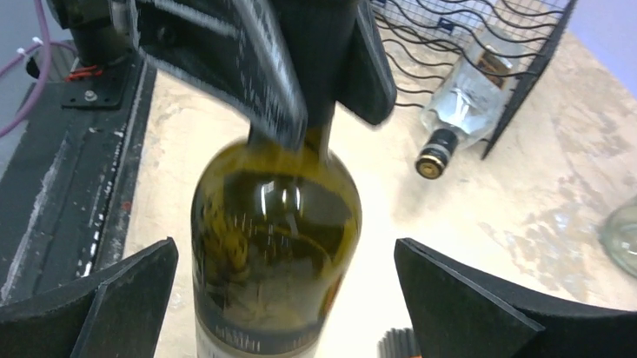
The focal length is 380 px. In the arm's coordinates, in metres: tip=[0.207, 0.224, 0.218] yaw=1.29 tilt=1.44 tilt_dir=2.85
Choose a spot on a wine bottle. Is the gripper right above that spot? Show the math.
Wine bottle: at (275, 212)
Where the gripper would land: (285, 246)
Gap right in the image ≈ -0.005 m
Gap up in the image ≈ 0.002 m
Image right, in the arm's axes = (cos(yaw), sin(yaw)) = (cos(1.29), sin(1.29)) = (0.277, 0.961)
Image up, in the arm's axes = (-sin(yaw), cos(yaw)) = (-0.961, 0.277)
Move = gap right × image right + gap up × image up = -0.005 × (0.277, 0.961) + 0.002 × (-0.961, 0.277) = (-0.003, -0.004) m
New position = tip + move = (0.207, 0.224) + (-0.003, -0.004) = (0.204, 0.220) m
Length of the move = √((-0.003)² + (-0.004)²) = 0.005 m
Lined up (within 0.02 m)? 0.005 < 0.02, so yes
